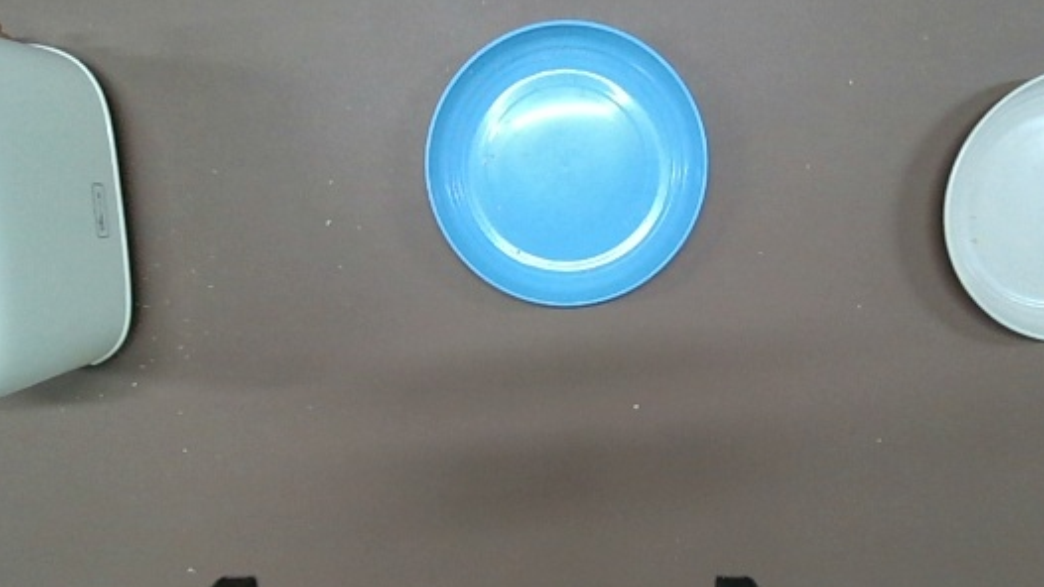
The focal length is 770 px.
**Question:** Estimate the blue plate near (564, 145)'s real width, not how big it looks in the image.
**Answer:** Approx. 0.200 m

